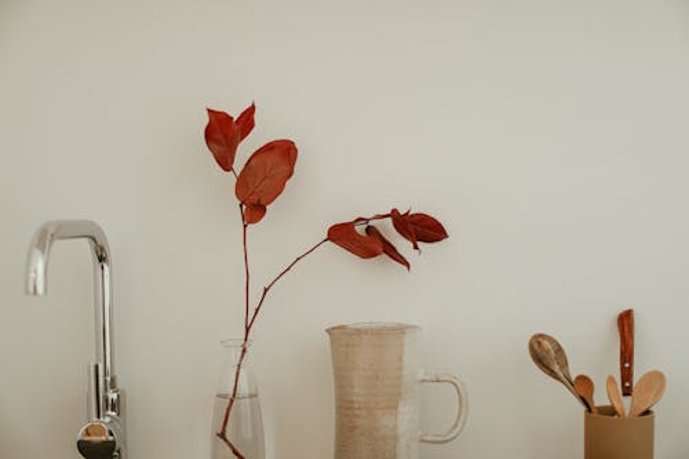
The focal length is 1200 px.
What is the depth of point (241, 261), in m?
1.532
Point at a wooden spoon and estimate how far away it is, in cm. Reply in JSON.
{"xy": [553, 361], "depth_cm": 143.1}
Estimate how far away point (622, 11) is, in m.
1.519
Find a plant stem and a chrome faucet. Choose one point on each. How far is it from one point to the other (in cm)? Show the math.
Plant stem: pixel (250, 328), depth ≈ 150.6 cm
Chrome faucet: pixel (98, 372), depth ≈ 146.6 cm
Gap in the image plane ≈ 18.9 cm
Depth gap = 150.6 − 146.6 = 4.0 cm
Distance = √(gap in the image plane² + depth gap²) = √(18.9² + 4.0²) = 19.3 cm
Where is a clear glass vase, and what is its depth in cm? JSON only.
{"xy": [240, 408], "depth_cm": 143.6}
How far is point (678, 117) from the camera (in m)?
1.514
